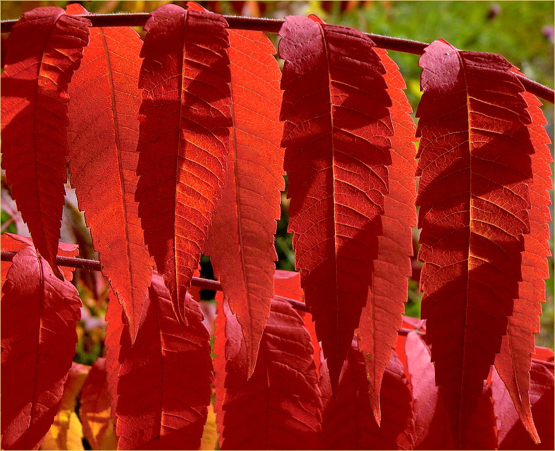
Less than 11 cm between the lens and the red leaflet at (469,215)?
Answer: no
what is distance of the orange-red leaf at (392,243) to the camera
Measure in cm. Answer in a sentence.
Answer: The orange-red leaf at (392,243) appears at a camera distance of 21.9 cm.
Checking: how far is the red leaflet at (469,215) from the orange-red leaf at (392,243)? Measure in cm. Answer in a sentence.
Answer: distance from the red leaflet at (469,215) to the orange-red leaf at (392,243) is roughly 2.5 cm
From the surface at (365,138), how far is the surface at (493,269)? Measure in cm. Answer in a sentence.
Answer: The vector from the surface at (365,138) to the surface at (493,269) has a length of 4.5 cm.
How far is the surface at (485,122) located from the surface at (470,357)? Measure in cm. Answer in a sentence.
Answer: The distance of the surface at (485,122) from the surface at (470,357) is about 5.9 cm.
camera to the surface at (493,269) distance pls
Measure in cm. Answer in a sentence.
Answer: Measured from the camera, the surface at (493,269) is 20.2 cm away.
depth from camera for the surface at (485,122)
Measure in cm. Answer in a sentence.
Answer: The distance between the lens and the surface at (485,122) is 20.3 cm.
